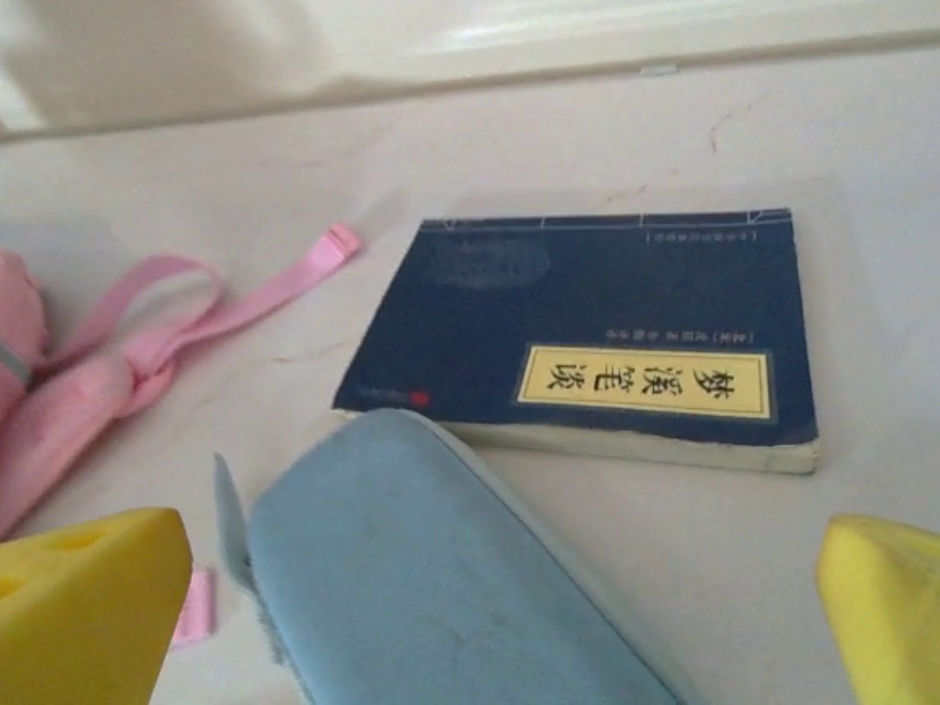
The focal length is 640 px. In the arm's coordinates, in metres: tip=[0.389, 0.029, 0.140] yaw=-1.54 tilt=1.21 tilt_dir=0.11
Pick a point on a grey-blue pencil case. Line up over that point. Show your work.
Grey-blue pencil case: at (406, 583)
Spot straight below the gripper: (576, 685)
Offset right in the picture ≈ -0.047 m
Offset up in the picture ≈ 0.028 m
Picture right, in the arm's axes = (cos(yaw), sin(yaw)) = (cos(-1.54), sin(-1.54)) = (0.031, -1.000)
Picture up, in the arm's axes = (-sin(yaw), cos(yaw)) = (1.000, 0.031)
Move = offset right × picture right + offset up × picture up = -0.047 × (0.031, -1.000) + 0.028 × (1.000, 0.031) = (0.027, 0.048) m
Goal = tip + move = (0.389, 0.029) + (0.027, 0.048) = (0.416, 0.077) m
Length of the move = √(0.027² + 0.048²) = 0.055 m
Lined up to begin with (within 0.02 m)? 0.055 ≥ 0.02, so no
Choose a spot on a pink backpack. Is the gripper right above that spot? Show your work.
Pink backpack: at (46, 405)
Spot straight below the gripper: (576, 685)
Offset right in the picture ≈ -0.235 m
Offset up in the picture ≈ 0.124 m
Picture right, in the arm's axes = (cos(yaw), sin(yaw)) = (cos(-1.54), sin(-1.54)) = (0.031, -1.000)
Picture up, in the arm's axes = (-sin(yaw), cos(yaw)) = (1.000, 0.031)
Move = offset right × picture right + offset up × picture up = -0.235 × (0.031, -1.000) + 0.124 × (1.000, 0.031) = (0.117, 0.239) m
Goal = tip + move = (0.389, 0.029) + (0.117, 0.239) = (0.506, 0.268) m
Length of the move = √(0.117² + 0.239²) = 0.266 m
Lined up (within 0.02 m)? 0.266 ≥ 0.02, so no
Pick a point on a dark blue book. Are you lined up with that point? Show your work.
Dark blue book: at (622, 335)
Spot straight below the gripper: (576, 685)
Offset right in the picture ≈ 0.026 m
Offset up in the picture ≈ 0.132 m
Picture right, in the arm's axes = (cos(yaw), sin(yaw)) = (cos(-1.54), sin(-1.54)) = (0.031, -1.000)
Picture up, in the arm's axes = (-sin(yaw), cos(yaw)) = (1.000, 0.031)
Move = offset right × picture right + offset up × picture up = 0.026 × (0.031, -1.000) + 0.132 × (1.000, 0.031) = (0.133, -0.022) m
Goal = tip + move = (0.389, 0.029) + (0.133, -0.022) = (0.522, 0.007) m
Length of the move = √(0.133² + (-0.022)²) = 0.135 m
Lined up (within 0.02 m)? 0.135 ≥ 0.02, so no
